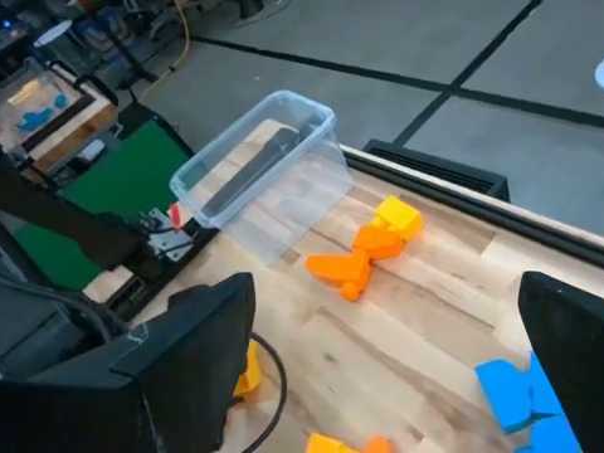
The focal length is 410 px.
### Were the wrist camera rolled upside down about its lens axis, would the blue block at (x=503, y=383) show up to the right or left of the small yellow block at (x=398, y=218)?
Left.

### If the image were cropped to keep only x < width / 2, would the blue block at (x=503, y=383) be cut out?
Yes.

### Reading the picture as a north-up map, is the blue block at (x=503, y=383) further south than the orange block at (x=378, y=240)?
Yes.

